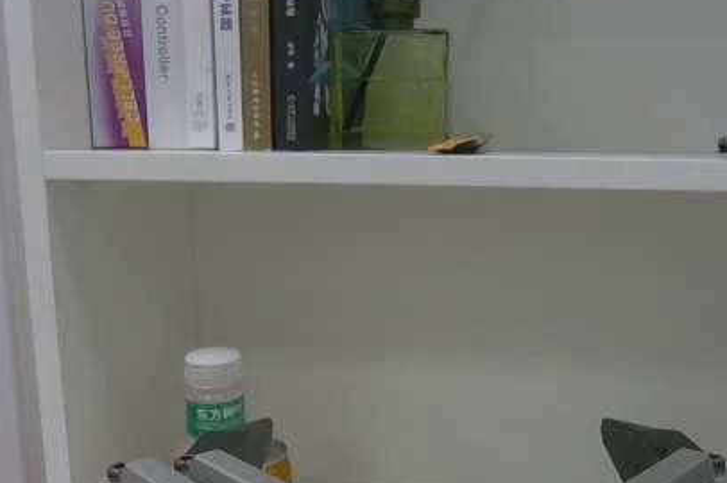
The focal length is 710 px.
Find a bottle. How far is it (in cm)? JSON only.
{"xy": [213, 369], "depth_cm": 48.6}
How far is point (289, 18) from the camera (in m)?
0.47
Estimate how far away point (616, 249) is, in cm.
65.7
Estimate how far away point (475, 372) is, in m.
0.69
